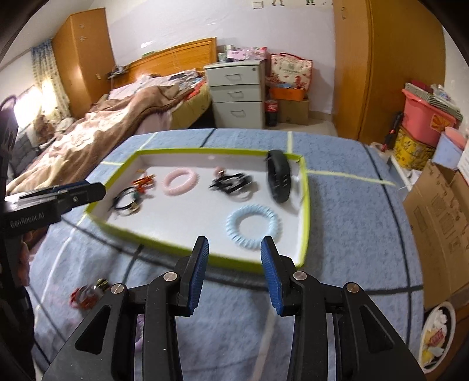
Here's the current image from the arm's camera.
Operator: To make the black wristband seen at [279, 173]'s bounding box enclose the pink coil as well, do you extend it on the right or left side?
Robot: left
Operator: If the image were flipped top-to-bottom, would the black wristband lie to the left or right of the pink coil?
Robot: right
